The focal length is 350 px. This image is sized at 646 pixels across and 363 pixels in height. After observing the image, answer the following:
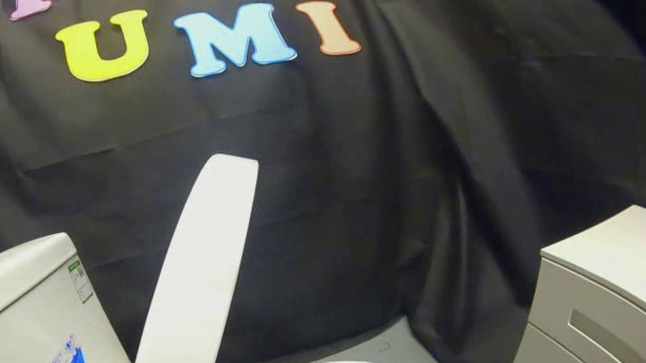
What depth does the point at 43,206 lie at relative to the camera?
817 millimetres

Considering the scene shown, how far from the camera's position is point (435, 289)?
48.97 inches

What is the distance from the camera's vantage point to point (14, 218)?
741 mm

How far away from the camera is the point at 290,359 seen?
1124 mm

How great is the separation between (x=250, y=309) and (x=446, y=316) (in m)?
0.748

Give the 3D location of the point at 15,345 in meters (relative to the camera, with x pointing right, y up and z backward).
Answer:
(-0.284, -0.168, -0.194)

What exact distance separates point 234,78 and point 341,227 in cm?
69.2

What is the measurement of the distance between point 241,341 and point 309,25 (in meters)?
1.376

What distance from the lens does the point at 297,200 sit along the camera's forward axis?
1.165m

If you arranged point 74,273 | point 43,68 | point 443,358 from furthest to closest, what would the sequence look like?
point 443,358, point 43,68, point 74,273

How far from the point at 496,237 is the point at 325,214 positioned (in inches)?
23.62

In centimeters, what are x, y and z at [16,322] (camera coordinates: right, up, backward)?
(-29.1, -14.6, -21.0)

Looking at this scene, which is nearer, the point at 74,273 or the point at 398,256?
the point at 74,273

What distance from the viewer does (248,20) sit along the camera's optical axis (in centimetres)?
118.0

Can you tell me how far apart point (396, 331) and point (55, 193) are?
1381 mm

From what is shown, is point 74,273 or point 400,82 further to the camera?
point 400,82

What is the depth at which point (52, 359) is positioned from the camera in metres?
0.240

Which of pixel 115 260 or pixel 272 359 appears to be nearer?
pixel 115 260

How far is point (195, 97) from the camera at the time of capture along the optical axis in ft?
3.538

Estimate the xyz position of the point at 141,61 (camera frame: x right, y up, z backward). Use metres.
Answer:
(-0.568, 0.514, -1.031)

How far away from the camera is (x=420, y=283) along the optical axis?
1.326 m

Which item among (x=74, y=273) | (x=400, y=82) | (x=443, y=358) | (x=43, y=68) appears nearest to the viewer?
(x=74, y=273)

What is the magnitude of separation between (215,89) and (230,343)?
1.011 meters
